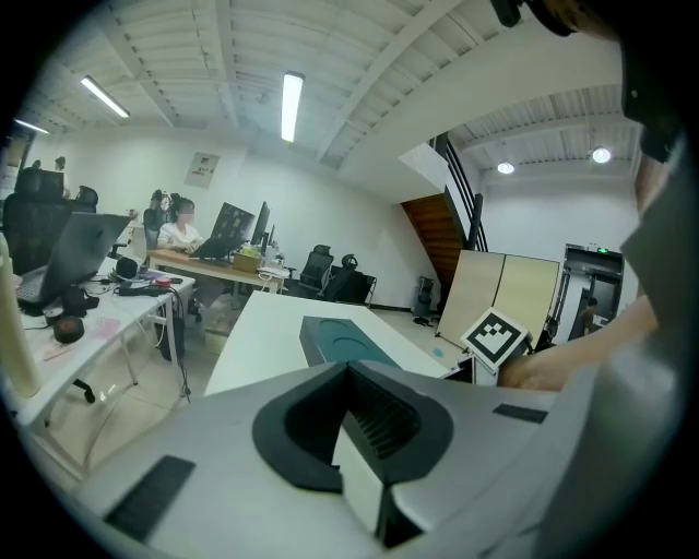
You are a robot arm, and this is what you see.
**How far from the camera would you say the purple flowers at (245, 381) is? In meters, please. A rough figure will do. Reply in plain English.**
I can't tell, because I don't see any purple flowers.

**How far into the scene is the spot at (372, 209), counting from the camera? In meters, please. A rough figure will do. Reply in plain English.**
4.0m from the camera.

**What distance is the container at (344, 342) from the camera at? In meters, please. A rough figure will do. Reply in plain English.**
It's 0.4m away.

